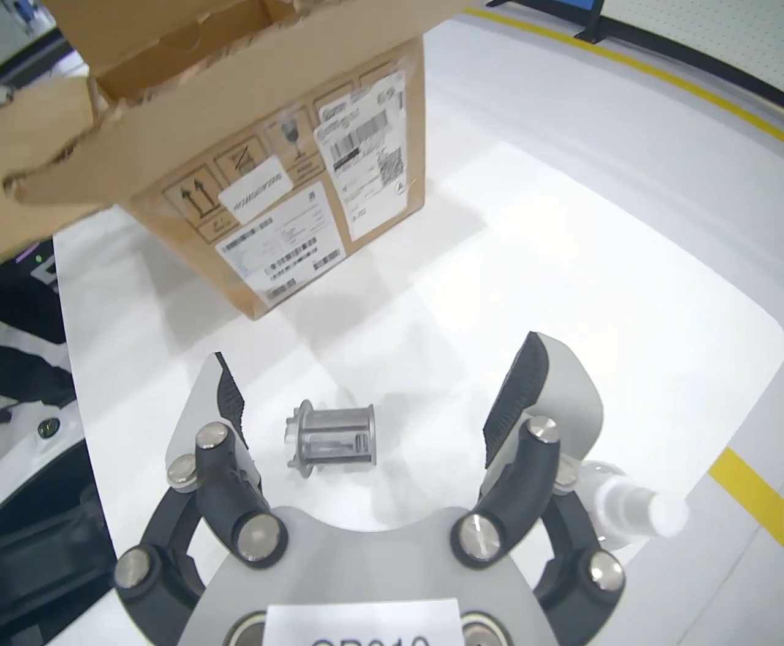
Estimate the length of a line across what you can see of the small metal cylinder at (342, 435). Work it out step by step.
Real size ≈ 6.0 cm
Endpoints: (285, 441), (375, 433)
Apparent size = √((375 - 285)² + (441 - 433)²) = 90 px
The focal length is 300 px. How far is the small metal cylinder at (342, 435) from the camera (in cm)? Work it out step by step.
Distance = focal length · real size / apparent size = 300 · 6.0 / 90 = 20.0 cm
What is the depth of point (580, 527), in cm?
7.2
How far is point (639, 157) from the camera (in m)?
1.14
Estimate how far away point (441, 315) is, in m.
0.28
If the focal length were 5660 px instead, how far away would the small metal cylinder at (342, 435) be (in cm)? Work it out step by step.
Distance = focal length · real size / apparent size = 5660 · 6.0 / 90 = 377.3 cm
